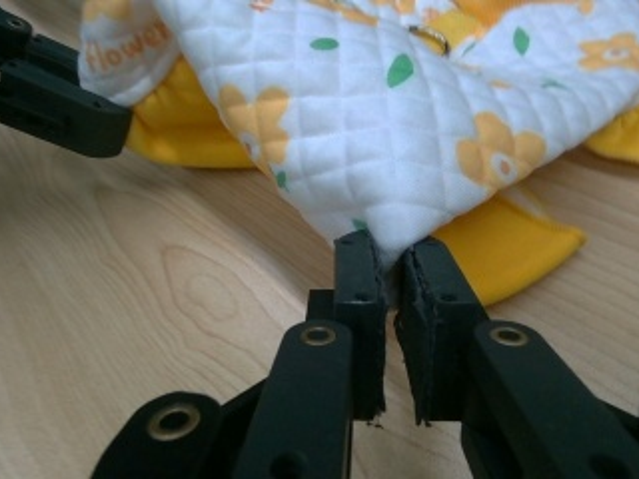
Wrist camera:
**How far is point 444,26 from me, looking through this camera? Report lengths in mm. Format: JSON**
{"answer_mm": 176}

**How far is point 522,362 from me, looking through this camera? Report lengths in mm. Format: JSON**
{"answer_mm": 62}

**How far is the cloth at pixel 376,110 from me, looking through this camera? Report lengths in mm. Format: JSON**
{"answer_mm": 109}

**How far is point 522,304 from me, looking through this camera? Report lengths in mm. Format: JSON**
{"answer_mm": 125}

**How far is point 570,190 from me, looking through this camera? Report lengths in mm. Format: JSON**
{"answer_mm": 156}

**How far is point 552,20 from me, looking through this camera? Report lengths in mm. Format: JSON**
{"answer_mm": 164}

